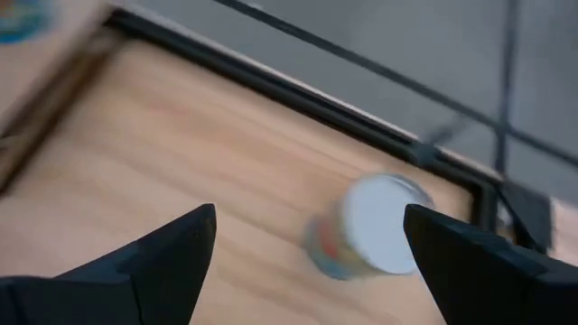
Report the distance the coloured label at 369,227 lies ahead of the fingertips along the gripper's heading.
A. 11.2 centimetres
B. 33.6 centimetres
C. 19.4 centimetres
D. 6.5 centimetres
D
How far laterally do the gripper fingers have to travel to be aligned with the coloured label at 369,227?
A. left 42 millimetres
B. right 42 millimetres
B
